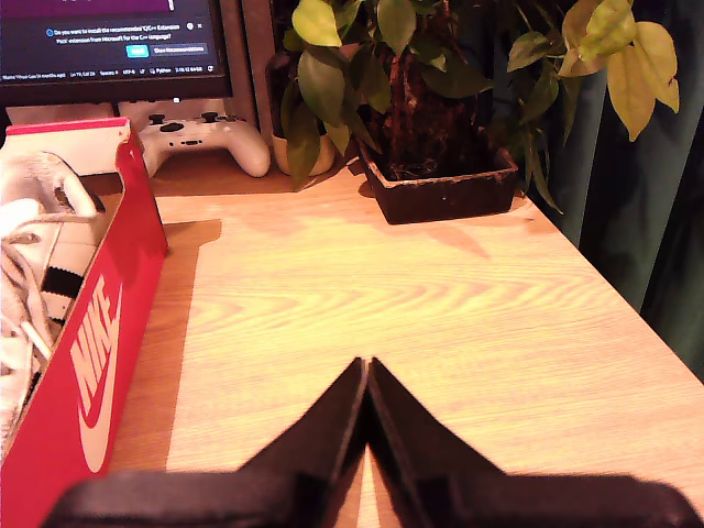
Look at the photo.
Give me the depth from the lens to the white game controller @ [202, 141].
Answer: 53.8 centimetres.
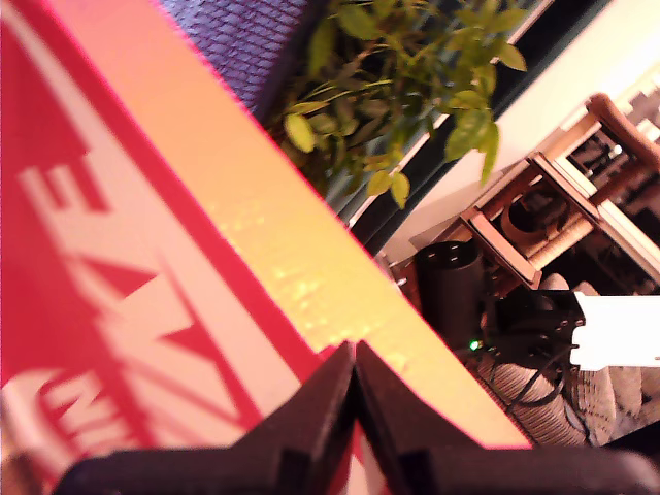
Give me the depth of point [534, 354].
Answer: 41.6 centimetres.
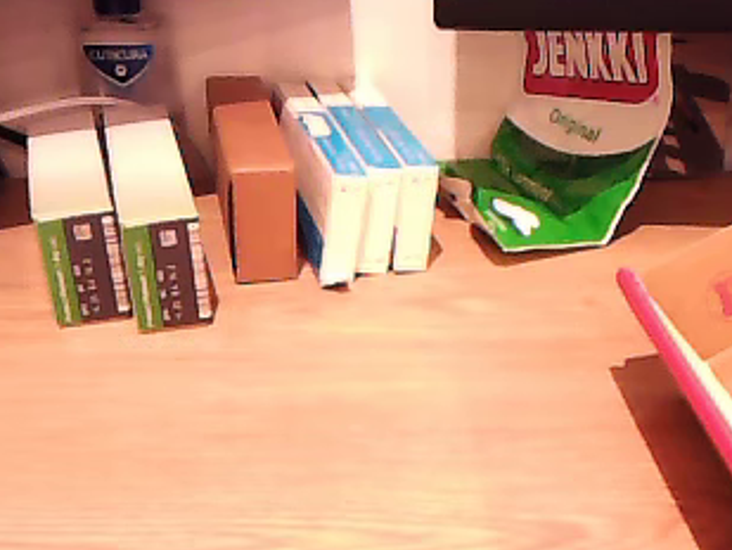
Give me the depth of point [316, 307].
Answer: 47.9 centimetres.
